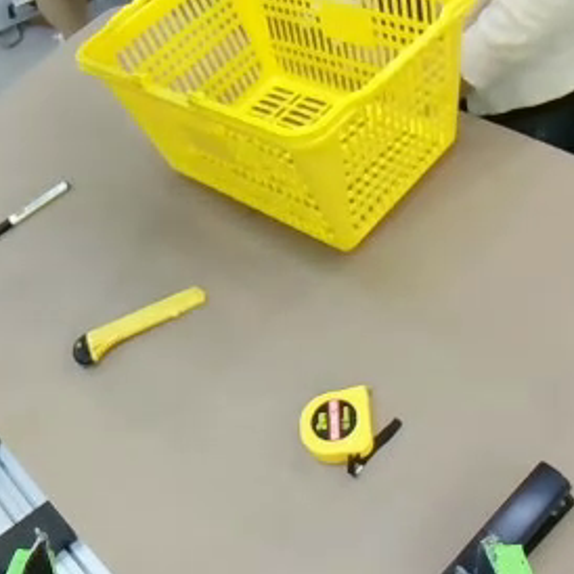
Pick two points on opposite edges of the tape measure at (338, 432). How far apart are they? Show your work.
True span: about 6.3 cm
Edge pixels: (314, 457), (369, 402)
Apparent span = sqrt((369 - 314)^2 + (457 - 402)^2) = 78 px
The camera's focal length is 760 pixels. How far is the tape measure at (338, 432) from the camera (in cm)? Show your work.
Depth = focal length * true span / apparent span = 760 * 6.3 / 78 = 61.4 cm
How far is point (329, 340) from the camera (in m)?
0.682
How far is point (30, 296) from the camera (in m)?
0.840
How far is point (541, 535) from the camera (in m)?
0.499
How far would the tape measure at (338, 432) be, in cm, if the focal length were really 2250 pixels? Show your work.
Depth = focal length * true span / apparent span = 2250 * 6.3 / 78 = 181.7 cm
